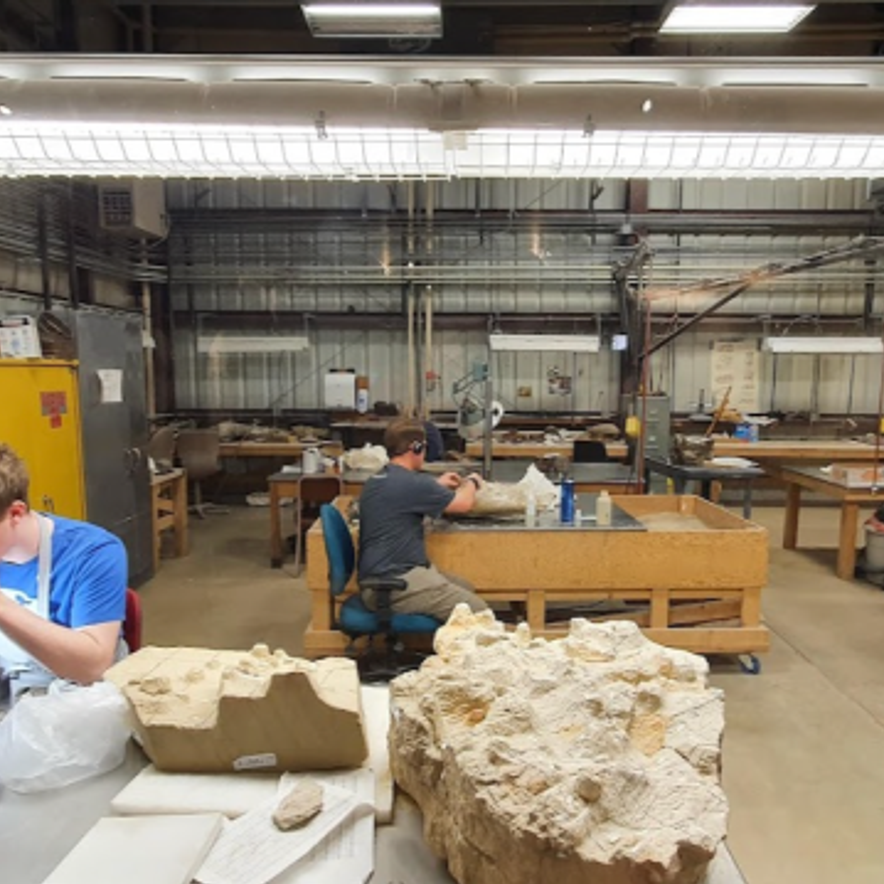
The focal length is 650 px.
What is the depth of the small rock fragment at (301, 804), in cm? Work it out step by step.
Opposite edges: (277, 828), (322, 784)
True span ~ 9.8 cm
Apparent span = sqrt((322 - 277)**2 + (828 - 784)**2) = 63 px
Distance from the camera = focal length * true span / apparent span = 650 * 9.8 / 63 = 101.1 cm
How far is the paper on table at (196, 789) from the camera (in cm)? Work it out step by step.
Opposite edges: (121, 790), (273, 794)
True span ~ 25.1 cm
Apparent span = sqrt((273 - 121)**2 + (794 - 790)**2) = 152 px
Distance from the camera = focal length * true span / apparent span = 650 * 25.1 / 152 = 107.3 cm
